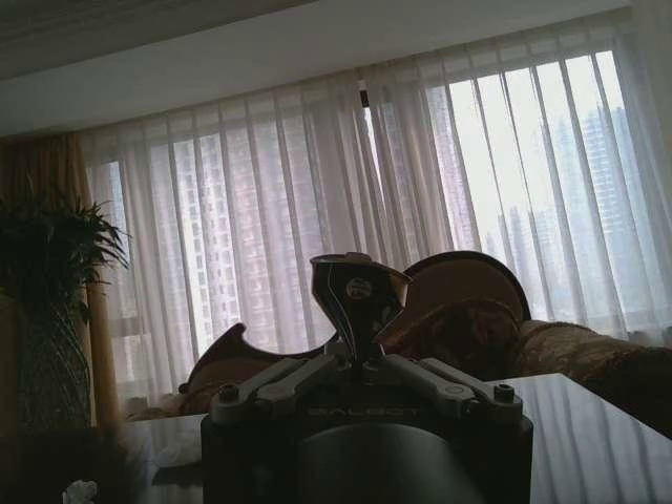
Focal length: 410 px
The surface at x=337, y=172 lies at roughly 2614mm from the camera.
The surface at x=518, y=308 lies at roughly 1773mm from the camera.
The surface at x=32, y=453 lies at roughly 658mm from the camera.
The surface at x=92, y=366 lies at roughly 2629mm from the camera.
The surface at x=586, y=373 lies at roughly 1011mm from the camera.
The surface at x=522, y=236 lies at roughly 2442mm from the camera.
